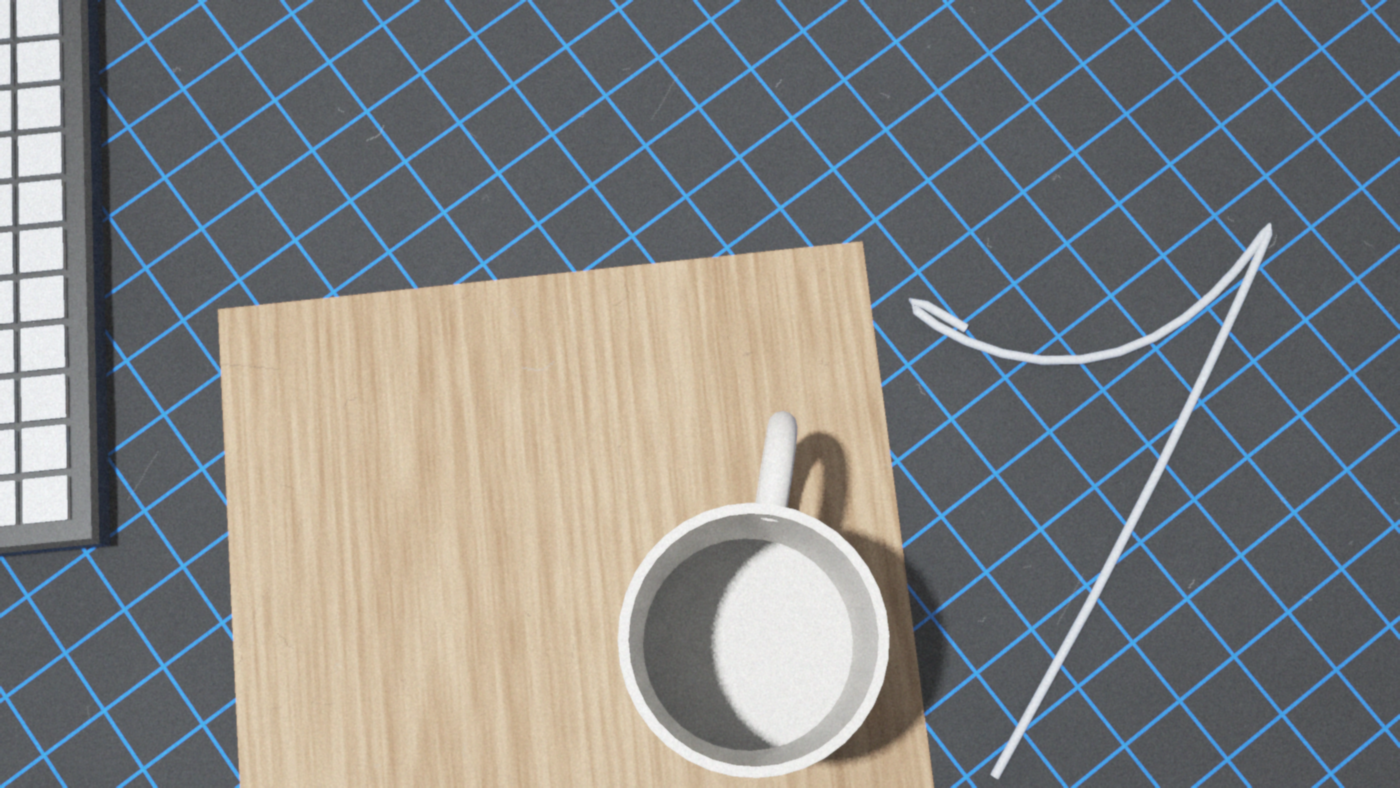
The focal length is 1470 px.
point [554, 413] distance to camera:
557 millimeters
the mug at [754, 631] distance to camera:
537 millimeters
point [773, 100] distance to camera:
580 millimeters
point [59, 264] distance to camera:
553 millimeters
point [727, 719] distance to camera:
531 millimeters
point [762, 369] distance to camera:
559 millimeters
